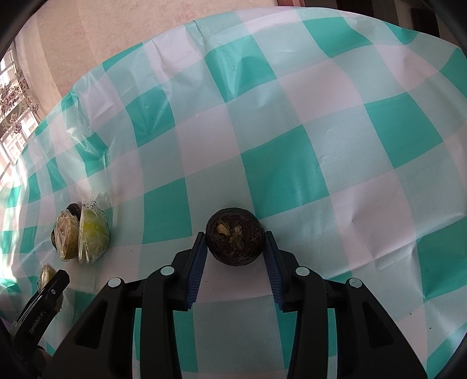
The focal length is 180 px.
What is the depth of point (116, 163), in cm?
19.2
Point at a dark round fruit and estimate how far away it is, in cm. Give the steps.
Pixel: (235, 236)
Edges: (205, 234), (264, 239)
Apparent span = sqrt((264 - 205)^2 + (239 - 234)^2) = 59 px
Real span: about 3.7 cm
Depth = focal length * real span / apparent span = 180 * 3.7 / 59 = 11.3 cm
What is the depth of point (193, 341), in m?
0.089
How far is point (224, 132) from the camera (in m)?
0.153
